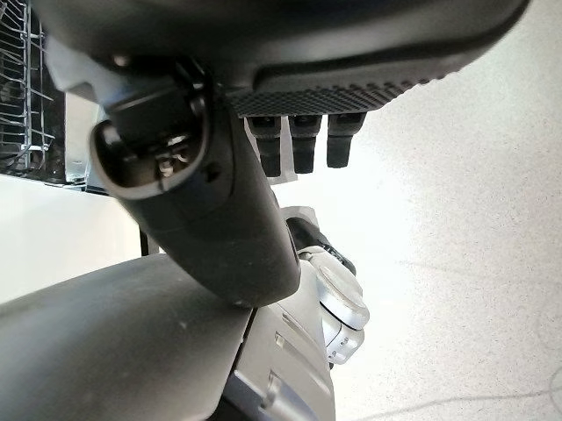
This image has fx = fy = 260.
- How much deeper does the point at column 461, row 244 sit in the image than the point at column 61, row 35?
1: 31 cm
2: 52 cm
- 2
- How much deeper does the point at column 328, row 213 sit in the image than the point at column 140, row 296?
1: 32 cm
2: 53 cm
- 2
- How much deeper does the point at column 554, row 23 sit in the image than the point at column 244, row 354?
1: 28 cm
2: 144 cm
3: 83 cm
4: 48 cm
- 4
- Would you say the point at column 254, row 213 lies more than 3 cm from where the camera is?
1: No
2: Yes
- 2
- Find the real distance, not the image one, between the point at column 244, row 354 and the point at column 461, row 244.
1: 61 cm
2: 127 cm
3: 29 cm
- 1
